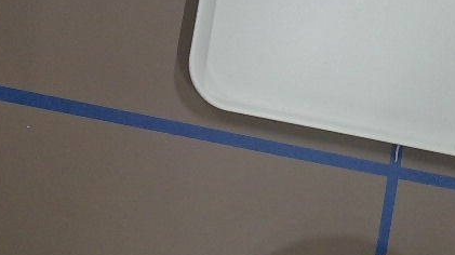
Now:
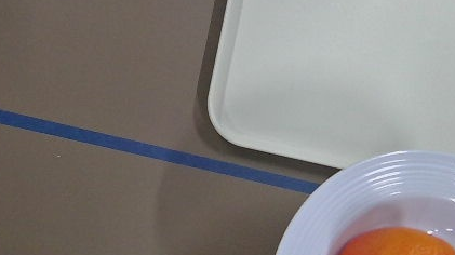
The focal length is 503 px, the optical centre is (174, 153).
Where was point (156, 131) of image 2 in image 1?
[133, 97]
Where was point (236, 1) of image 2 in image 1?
out of view
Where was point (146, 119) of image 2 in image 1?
[122, 84]
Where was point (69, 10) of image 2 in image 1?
out of view
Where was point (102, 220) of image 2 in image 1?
[77, 195]
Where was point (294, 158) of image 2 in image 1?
[284, 122]
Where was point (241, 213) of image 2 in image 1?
[228, 183]
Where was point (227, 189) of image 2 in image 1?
[212, 158]
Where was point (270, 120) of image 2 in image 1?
[257, 82]
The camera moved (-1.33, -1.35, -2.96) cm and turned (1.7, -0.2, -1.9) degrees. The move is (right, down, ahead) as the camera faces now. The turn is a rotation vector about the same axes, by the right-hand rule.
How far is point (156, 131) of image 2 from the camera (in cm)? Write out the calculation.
Same point in image 1: (133, 97)
Lens distortion: small
Corrected for the turn = (133, 97) rotated by (-1.7, 0.2, 1.9) degrees = (137, 111)
Parallax in y = 111 - 131 = -20 px
Pixels from centre = 111 - 153 = -42 px
Depth = (focal length * move down - pixels from centre * move ahead) / parallax = (503 * (-1.35) - (-42) * (-2.96)) / (-20) = (-679.05 - 124.32) / (-20) = -803.37 / (-20) = 40.2 cm
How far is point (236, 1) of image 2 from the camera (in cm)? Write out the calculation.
Same point in image 1: out of view, so can't triangulate
Estimated depth ≈ 41.0 cm
